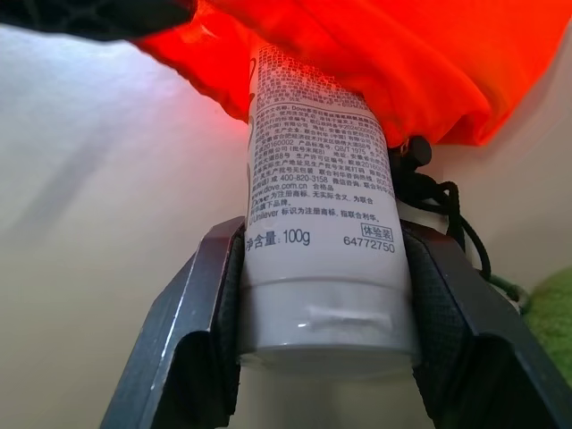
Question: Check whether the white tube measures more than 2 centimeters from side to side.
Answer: Yes

